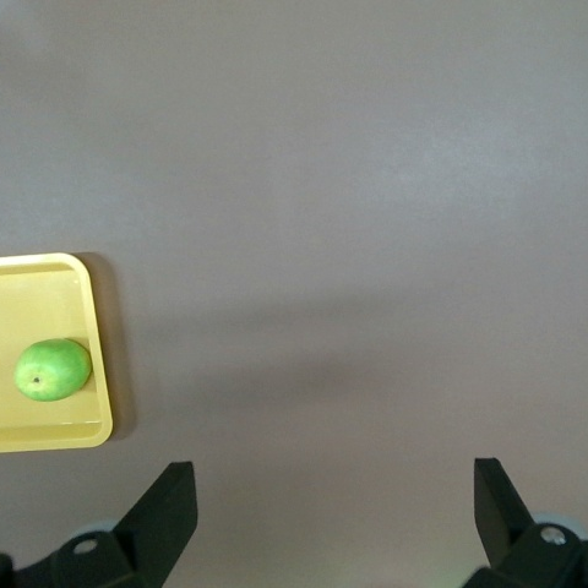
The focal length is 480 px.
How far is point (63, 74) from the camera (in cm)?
59.2
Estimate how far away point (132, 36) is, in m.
0.58
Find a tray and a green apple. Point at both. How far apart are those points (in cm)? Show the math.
Tray: at (30, 299), depth ~ 63.4 cm
Green apple: at (54, 366), depth ~ 58.0 cm
Offset across the image ~ 10.8 cm
Depth offset = 63.4 - 58.0 = 5.4 cm
Straight-line distance = sqrt(offset across the image**2 + depth offset**2) = sqrt(10.8**2 + 5.4**2) = 12.1 cm
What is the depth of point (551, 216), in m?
0.59
